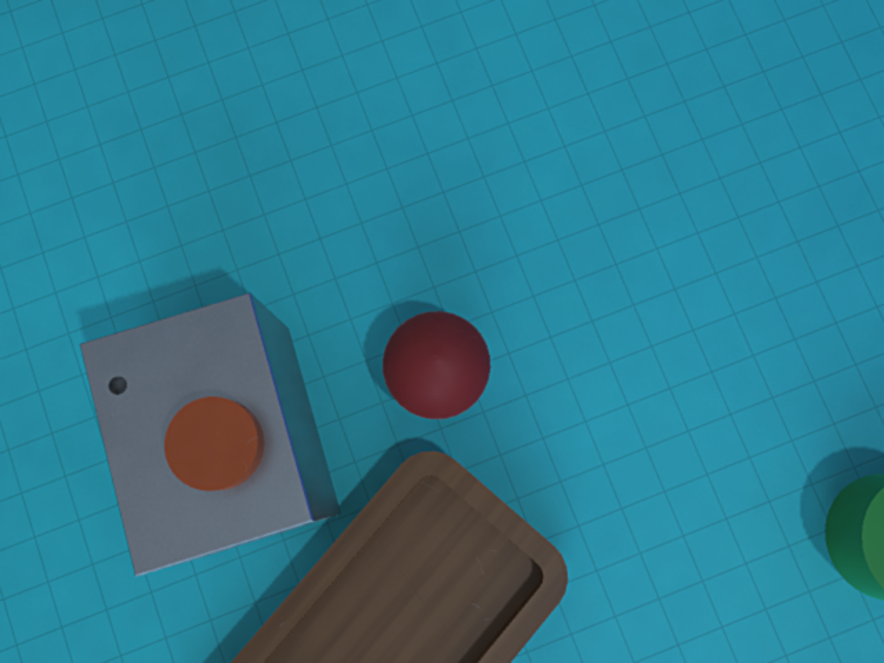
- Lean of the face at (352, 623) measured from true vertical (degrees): 90
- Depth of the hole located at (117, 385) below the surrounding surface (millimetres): 8
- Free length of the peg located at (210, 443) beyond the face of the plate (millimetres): 9
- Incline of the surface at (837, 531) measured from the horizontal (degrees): 90
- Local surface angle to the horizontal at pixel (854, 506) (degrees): 90
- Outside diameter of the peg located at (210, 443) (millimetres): 28
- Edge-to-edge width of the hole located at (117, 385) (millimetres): 6
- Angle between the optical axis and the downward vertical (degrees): 10
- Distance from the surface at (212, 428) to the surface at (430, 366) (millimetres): 78
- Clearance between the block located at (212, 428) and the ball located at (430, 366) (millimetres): 31
